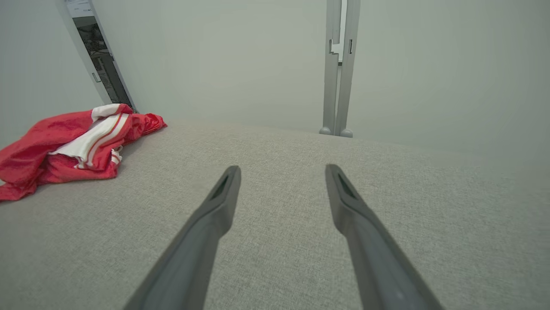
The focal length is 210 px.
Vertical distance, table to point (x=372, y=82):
1.5 centimetres.
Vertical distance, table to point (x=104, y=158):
2.5 centimetres.
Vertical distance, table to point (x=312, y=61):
7.1 centimetres.
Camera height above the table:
19.1 centimetres.
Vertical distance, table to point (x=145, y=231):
0.0 centimetres.
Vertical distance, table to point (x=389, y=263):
12.8 centimetres.
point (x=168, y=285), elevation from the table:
13.5 centimetres.
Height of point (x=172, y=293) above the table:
13.5 centimetres.
